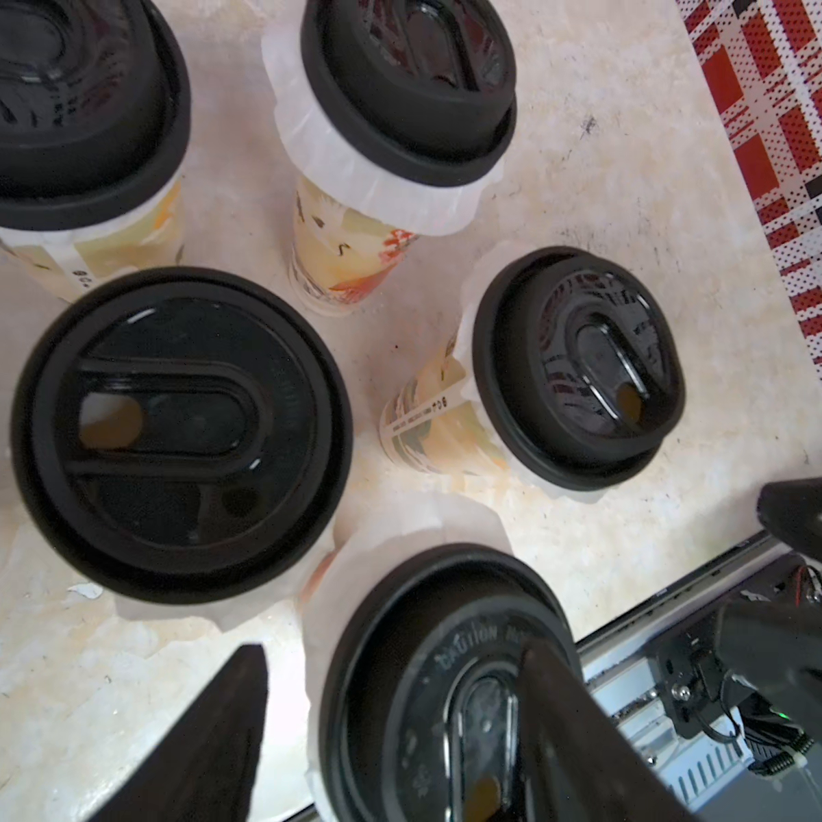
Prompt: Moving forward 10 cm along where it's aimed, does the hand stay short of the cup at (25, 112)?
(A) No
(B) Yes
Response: A

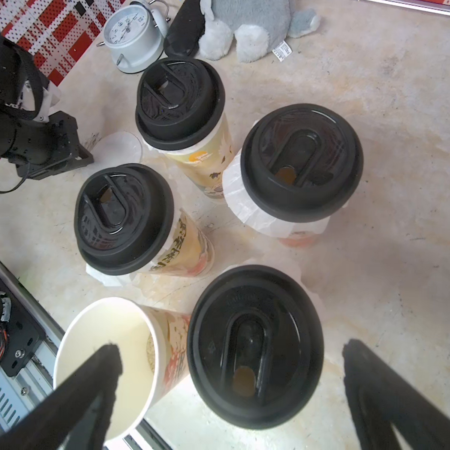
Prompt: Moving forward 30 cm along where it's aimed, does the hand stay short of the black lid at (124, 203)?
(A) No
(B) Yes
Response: A

